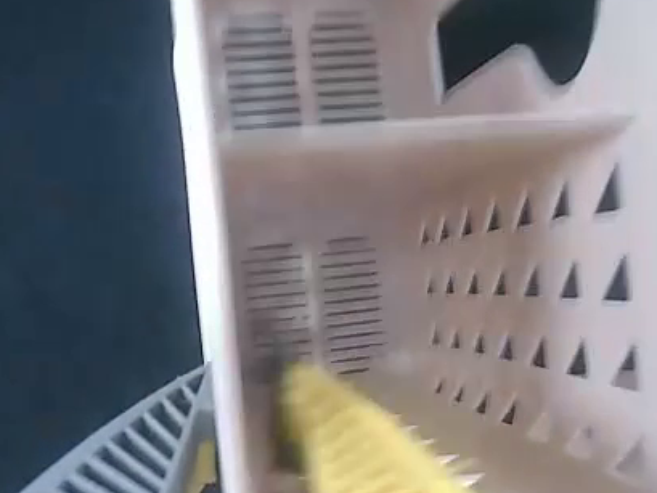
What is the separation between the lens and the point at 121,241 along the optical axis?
27.8 cm

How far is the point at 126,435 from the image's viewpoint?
10.7 centimetres

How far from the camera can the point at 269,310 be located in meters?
0.251

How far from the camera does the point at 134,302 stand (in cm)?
27.6

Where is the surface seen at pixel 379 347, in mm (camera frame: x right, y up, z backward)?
(18, -35, -255)

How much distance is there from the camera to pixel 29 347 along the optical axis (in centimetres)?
28.2

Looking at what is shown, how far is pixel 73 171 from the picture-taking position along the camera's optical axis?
283 mm

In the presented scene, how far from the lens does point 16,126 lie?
0.944 ft

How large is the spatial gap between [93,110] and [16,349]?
0.099 meters

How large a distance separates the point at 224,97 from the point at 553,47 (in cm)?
11.4

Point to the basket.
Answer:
[495, 302]

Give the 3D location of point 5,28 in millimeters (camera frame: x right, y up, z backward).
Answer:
(-129, 87, -291)

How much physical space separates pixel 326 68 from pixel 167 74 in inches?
2.46

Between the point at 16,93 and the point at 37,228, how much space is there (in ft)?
0.178

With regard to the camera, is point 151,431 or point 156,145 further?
point 156,145

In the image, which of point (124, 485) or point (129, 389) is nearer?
point (124, 485)

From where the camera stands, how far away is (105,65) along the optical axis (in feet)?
0.926
